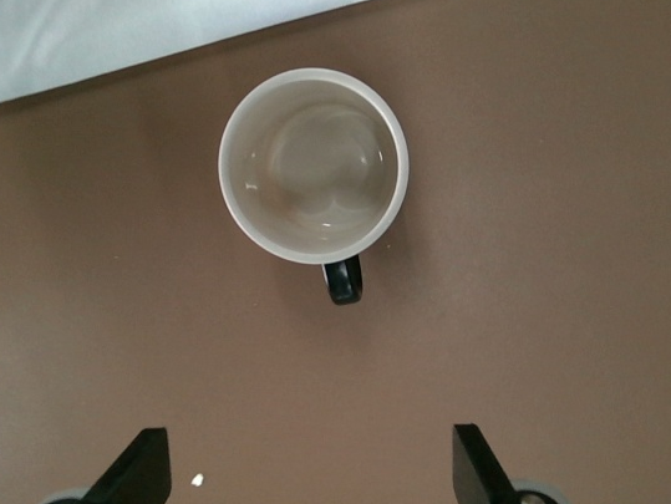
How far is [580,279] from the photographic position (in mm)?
317

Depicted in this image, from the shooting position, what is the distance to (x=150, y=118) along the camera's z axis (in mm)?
332

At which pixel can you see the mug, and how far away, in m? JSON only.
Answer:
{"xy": [314, 164], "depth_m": 0.325}

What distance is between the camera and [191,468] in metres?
0.366

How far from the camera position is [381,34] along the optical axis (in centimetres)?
30.9

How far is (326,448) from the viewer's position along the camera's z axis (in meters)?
0.352

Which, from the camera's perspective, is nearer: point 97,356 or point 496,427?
point 496,427

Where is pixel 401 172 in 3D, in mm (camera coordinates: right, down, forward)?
(33, -40, 240)

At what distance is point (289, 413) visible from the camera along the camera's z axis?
13.83 inches

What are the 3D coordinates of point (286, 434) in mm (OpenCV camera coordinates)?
(-36, 135, 354)

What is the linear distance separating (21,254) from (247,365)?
7.28 inches

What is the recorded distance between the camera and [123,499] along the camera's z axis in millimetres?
118

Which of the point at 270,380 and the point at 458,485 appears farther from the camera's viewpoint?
the point at 270,380

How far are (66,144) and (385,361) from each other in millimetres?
271

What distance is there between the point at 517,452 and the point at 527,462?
0.011 metres

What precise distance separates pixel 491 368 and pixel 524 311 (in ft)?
0.152

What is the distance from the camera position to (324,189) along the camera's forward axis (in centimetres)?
32.6

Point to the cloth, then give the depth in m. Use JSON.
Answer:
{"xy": [130, 19], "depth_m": 0.323}

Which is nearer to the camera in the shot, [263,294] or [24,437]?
[263,294]
